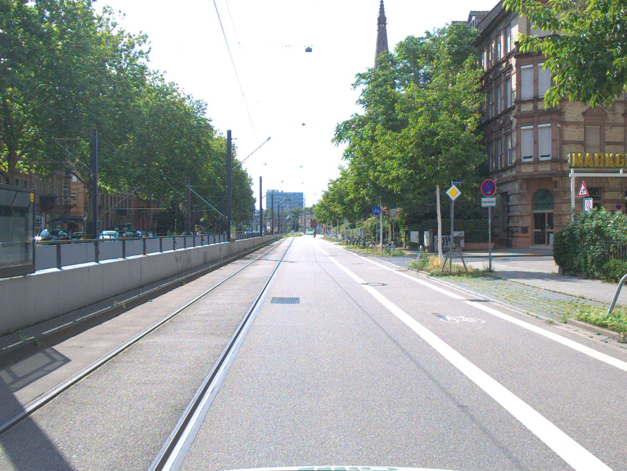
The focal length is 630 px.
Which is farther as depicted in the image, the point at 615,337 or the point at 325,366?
the point at 615,337

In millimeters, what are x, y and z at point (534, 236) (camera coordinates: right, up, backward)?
(14418, -86, -41274)

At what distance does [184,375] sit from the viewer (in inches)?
263

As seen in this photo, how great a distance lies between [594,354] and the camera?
27.0ft

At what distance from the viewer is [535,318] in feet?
38.3

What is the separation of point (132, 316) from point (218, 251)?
19739 millimetres

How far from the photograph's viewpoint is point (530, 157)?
137ft

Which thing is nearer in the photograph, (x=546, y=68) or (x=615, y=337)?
(x=615, y=337)

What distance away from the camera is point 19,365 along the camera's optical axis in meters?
7.41

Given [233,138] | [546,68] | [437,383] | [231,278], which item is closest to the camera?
[437,383]

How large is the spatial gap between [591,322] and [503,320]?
4.92ft

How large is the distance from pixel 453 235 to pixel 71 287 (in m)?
29.3

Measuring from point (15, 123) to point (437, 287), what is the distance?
109 ft

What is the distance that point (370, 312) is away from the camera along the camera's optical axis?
1228 cm

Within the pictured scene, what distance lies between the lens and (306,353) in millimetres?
8023

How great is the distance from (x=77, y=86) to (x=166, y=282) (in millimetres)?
30028

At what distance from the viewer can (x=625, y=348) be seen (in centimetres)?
867

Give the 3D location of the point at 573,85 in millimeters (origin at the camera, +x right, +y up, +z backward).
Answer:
(3290, 1810, -8001)

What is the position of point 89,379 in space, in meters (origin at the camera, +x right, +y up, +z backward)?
(-2.30, -1.41, -6.52)

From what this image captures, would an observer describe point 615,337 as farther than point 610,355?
Yes

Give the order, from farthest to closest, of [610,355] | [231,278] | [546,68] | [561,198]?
[561,198] > [231,278] > [546,68] > [610,355]

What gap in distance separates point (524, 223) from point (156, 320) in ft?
115

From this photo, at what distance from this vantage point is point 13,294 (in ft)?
28.3
